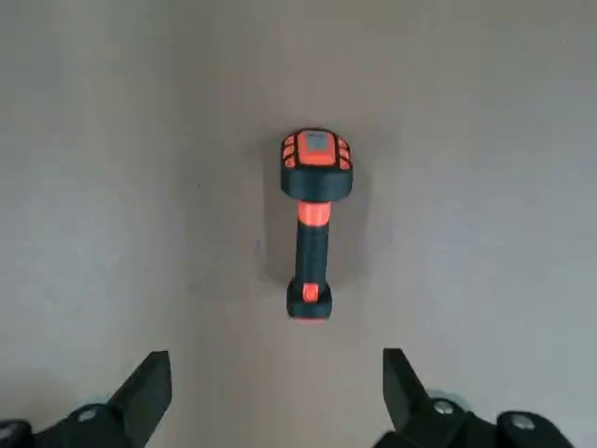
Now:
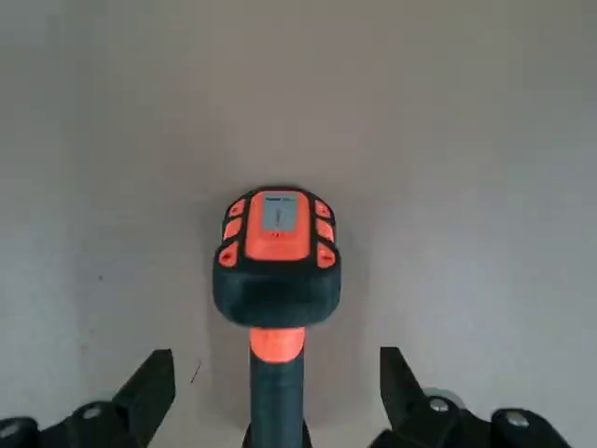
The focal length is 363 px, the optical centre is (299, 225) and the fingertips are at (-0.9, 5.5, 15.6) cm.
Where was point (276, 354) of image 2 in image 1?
[313, 219]
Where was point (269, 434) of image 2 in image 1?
[307, 270]
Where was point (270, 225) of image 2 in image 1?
[312, 148]
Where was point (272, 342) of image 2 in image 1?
[311, 211]
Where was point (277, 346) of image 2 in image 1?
[314, 214]
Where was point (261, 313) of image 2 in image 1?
[307, 192]
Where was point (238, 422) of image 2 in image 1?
[282, 281]
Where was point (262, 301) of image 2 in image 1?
[308, 185]
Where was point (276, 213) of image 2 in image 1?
[315, 142]
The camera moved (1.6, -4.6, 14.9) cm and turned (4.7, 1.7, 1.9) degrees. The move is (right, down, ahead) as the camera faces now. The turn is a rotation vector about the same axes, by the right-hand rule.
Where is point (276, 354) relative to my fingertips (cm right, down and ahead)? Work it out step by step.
Match in image 1: (313, 219)
Lens distortion: small
Without the rotation = (313, 219) rotated by (-4.7, -1.7, -1.9) degrees = (303, 249)
Disparity in y = 249 - 354 = -105 px
Pixels from centre = 249 - 225 = 24 px
Depth = (focal length * move down - pixels from centre * move ahead) / disparity = (363 * (-4.6) - 24 * 14.9) / (-105) = (-1669.8 - 357.6) / (-105) = -2027.4 / (-105) = 19.3 cm
Right of the camera = (x - centre x) * depth / focal length = (276 - 299) * 19.3 / 363 = -1.2 cm
Down from the camera = (y - centre y) * depth / focal length = (354 - 225) * 19.3 / 363 = 6.9 cm
Offset = (right, down, depth) - fingertips = (-1.2, 6.9, 19.3) - (-0.9, 5.5, 15.6) = (-0.3, 1.4, 3.7) cm
Between the fingers? no
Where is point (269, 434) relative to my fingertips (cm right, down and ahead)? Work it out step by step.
Match in image 1: (307, 270)
Lens distortion: small
Without the rotation = (307, 270) rotated by (-4.7, -1.7, -1.9) degrees = (298, 300)
Disparity in y = 300 - 434 = -134 px
Pixels from centre = 300 - 225 = 75 px
Depth = (focal length * move down - pixels from centre * move ahead) / disparity = (363 * (-4.6) - 75 * 14.9) / (-134) = (-1669.8 - 1117.5) / (-134) = -2787.3 / (-134) = 20.8 cm
Right of the camera = (x - centre x) * depth / focal length = (269 - 299) * 20.8 / 363 = -1.7 cm
Down from the camera = (y - centre y) * depth / focal length = (434 - 225) * 20.8 / 363 = 12.0 cm
Offset = (right, down, depth) - fingertips = (-1.7, 12.0, 20.8) - (-0.9, 5.5, 15.6) = (-0.8, 6.5, 5.2) cm
Between the fingers? no
